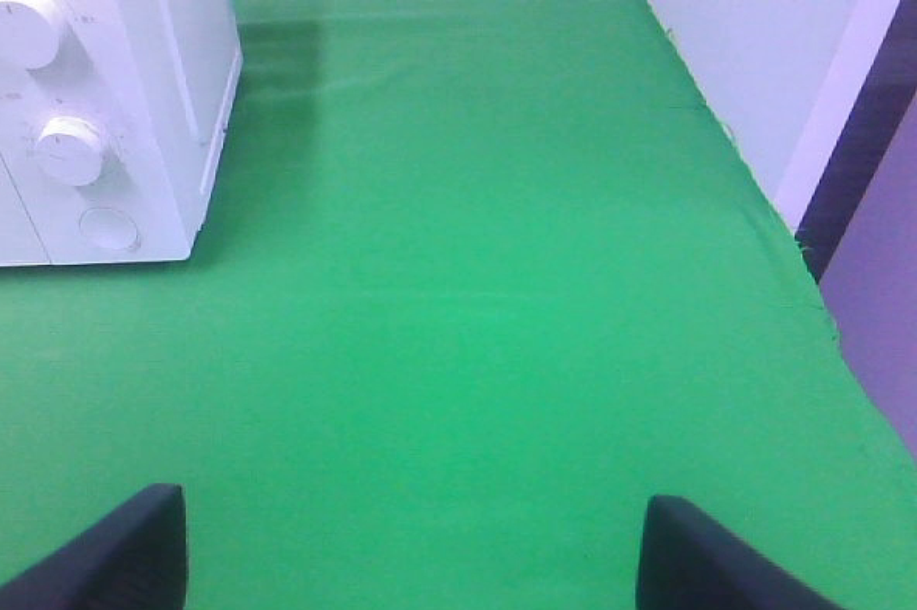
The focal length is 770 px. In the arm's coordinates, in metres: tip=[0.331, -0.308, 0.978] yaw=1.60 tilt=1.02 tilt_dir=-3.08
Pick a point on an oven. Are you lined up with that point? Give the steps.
Oven: pixel (158, 93)
Spot straight below the gripper: below the image
Error right in the image ~ -0.161 m
Error up in the image ~ 0.357 m
Image right, in the arm's axes = (cos(yaw), sin(yaw)) = (cos(1.60), sin(1.60)) = (-0.029, 1.000)
Image up, in the arm's axes = (-sin(yaw), cos(yaw)) = (-1.000, -0.029)
Move = error right * image right + error up * image up = -0.161 * (-0.029, 1.000) + 0.357 * (-1.000, -0.029) = (-0.352, -0.171) m
Goal = tip + move = (0.331, -0.308) + (-0.352, -0.171) = (-0.021, -0.479) m
Distance to move = sqrt((-0.352)**2 + (-0.171)**2) = 0.391 m
Lined up (within 0.02 m)? 0.391 >= 0.02, so no
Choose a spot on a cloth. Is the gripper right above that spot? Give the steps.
Cloth: pixel (453, 341)
Spot straight below the gripper: below the image
Error right in the image ~ 0.012 m
Error up in the image ~ 0.247 m
Image right, in the arm's axes = (cos(yaw), sin(yaw)) = (cos(1.60), sin(1.60)) = (-0.029, 1.000)
Image up, in the arm's axes = (-sin(yaw), cos(yaw)) = (-1.000, -0.029)
Move = error right * image right + error up * image up = 0.012 * (-0.029, 1.000) + 0.247 * (-1.000, -0.029) = (-0.247, 0.005) m
Goal = tip + move = (0.331, -0.308) + (-0.247, 0.005) = (0.084, -0.303) m
Distance to move = sqrt((-0.247)**2 + 0.005**2) = 0.247 m
Lined up (within 0.02 m)? 0.247 >= 0.02, so no
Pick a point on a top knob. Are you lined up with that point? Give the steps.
Top knob: pixel (22, 23)
Spot straight below the gripper: below the image
Error right in the image ~ -0.200 m
Error up in the image ~ 0.318 m
Image right, in the arm's axes = (cos(yaw), sin(yaw)) = (cos(1.60), sin(1.60)) = (-0.029, 1.000)
Image up, in the arm's axes = (-sin(yaw), cos(yaw)) = (-1.000, -0.029)
Move = error right * image right + error up * image up = -0.200 * (-0.029, 1.000) + 0.318 * (-1.000, -0.029) = (-0.312, -0.209) m
Goal = tip + move = (0.331, -0.308) + (-0.312, -0.209) = (0.019, -0.517) m
Distance to move = sqrt((-0.312)**2 + (-0.209)**2) = 0.376 m
Lined up (within 0.02 m)? 0.376 >= 0.02, so no
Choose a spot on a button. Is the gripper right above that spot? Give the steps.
Button: pixel (109, 229)
Spot straight below the gripper: below the image
Error right in the image ~ -0.207 m
Error up in the image ~ 0.317 m
Image right, in the arm's axes = (cos(yaw), sin(yaw)) = (cos(1.60), sin(1.60)) = (-0.029, 1.000)
Image up, in the arm's axes = (-sin(yaw), cos(yaw)) = (-1.000, -0.029)
Move = error right * image right + error up * image up = -0.207 * (-0.029, 1.000) + 0.317 * (-1.000, -0.029) = (-0.311, -0.216) m
Goal = tip + move = (0.331, -0.308) + (-0.311, -0.216) = (0.020, -0.524) m
Distance to move = sqrt((-0.311)**2 + (-0.216)**2) = 0.379 m
Lined up (within 0.02 m)? 0.379 >= 0.02, so no
